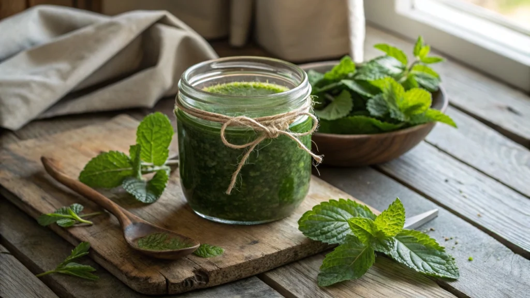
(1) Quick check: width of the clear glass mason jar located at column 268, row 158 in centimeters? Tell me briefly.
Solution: Around 8.2 centimetres, I'd say.
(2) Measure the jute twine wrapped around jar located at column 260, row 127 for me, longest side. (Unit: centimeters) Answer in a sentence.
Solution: I'd guess 8.4 centimetres.
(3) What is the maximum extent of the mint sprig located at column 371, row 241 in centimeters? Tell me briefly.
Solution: Roughly 9.6 centimetres at its longest.
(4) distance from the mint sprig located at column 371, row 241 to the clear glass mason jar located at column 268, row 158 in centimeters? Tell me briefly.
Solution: Somewhere around 8.1 centimetres.
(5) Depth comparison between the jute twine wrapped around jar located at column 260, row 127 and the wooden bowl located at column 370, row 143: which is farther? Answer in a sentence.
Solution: The wooden bowl is farther.
